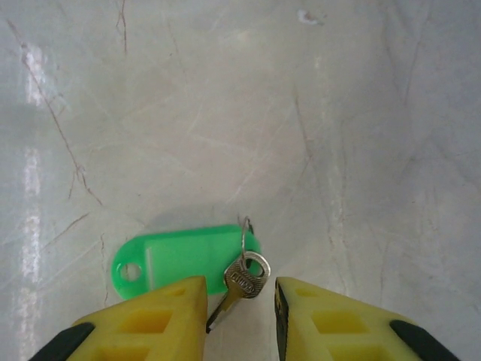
In the gripper's forward direction, the gap from the tips to the mint-green tag near <184, 259> measures 0.6 cm.
The mint-green tag near <184, 259> is positioned to the gripper's left.
The small silver key near <245, 276> lies roughly 0.6 cm from the fingertips.
According to the wrist camera, the mint-green tag near <184, 259> sits relative to the claw's center line at 0.8 cm up.
